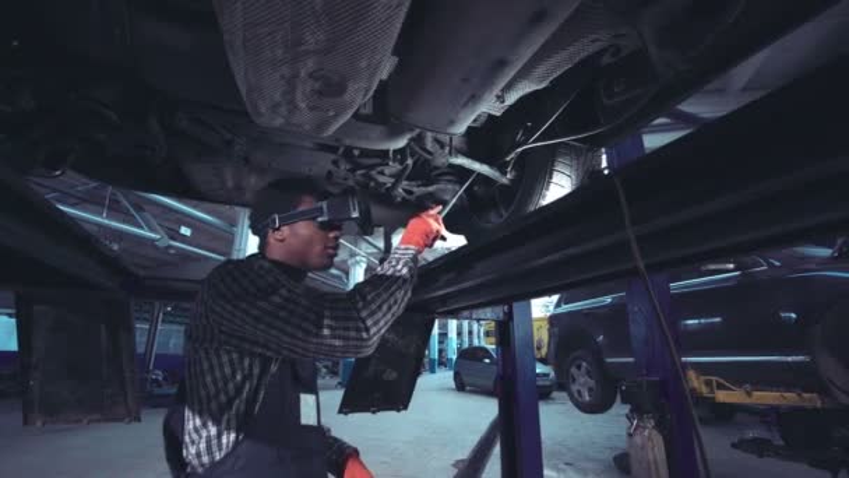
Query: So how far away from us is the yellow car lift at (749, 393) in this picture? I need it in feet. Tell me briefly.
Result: Roughly 15.6 ft from the viewpoint.
